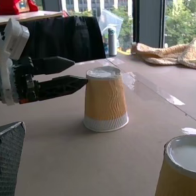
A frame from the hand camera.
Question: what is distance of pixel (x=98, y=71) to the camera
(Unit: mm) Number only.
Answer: 399

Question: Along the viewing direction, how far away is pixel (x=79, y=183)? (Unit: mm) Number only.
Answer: 295

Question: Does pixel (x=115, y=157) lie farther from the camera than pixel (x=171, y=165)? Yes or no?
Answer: Yes.

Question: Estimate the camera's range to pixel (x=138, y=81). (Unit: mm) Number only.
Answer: 588

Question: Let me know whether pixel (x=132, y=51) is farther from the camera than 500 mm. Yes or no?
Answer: Yes.

